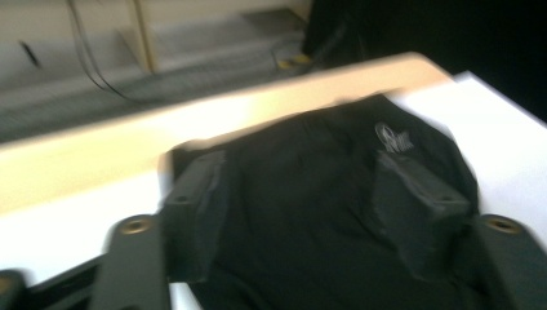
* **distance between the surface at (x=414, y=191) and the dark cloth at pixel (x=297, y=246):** 17 cm
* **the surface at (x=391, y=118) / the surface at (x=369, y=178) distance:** 11 cm
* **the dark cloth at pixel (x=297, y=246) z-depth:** 23 cm
